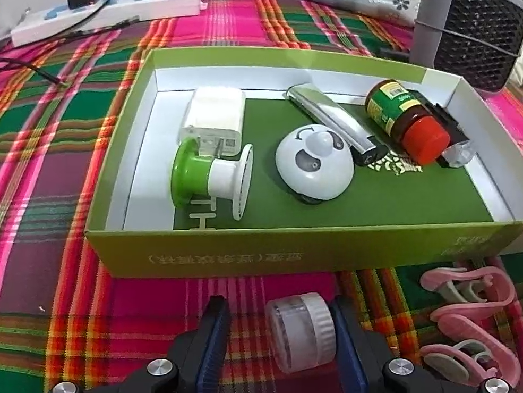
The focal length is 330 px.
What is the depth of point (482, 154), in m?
0.21
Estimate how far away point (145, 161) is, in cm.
16.9
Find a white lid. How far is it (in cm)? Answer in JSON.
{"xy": [302, 335], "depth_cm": 10.3}
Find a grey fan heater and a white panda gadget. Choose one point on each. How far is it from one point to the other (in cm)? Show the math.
Grey fan heater: at (470, 18), depth ≈ 20.7 cm
White panda gadget: at (314, 162), depth ≈ 15.6 cm
Difference in the image plane ≈ 21.0 cm
Depth difference = 20.7 - 15.6 = 5.1 cm
Distance = √(difference in the image plane² + depth difference²) = √(21.0² + 5.1²) = 21.6 cm
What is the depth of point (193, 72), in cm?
20.2
